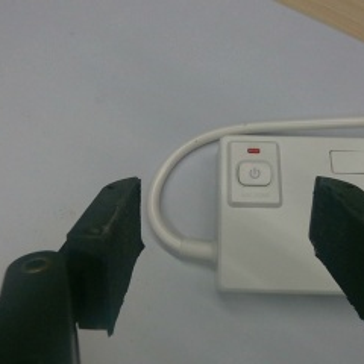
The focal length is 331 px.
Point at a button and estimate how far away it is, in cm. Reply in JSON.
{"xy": [254, 173], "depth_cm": 18.1}
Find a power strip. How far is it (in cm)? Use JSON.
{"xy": [297, 222], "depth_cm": 17.4}
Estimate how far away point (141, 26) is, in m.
0.253
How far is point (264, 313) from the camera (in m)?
0.183
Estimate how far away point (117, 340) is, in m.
0.180
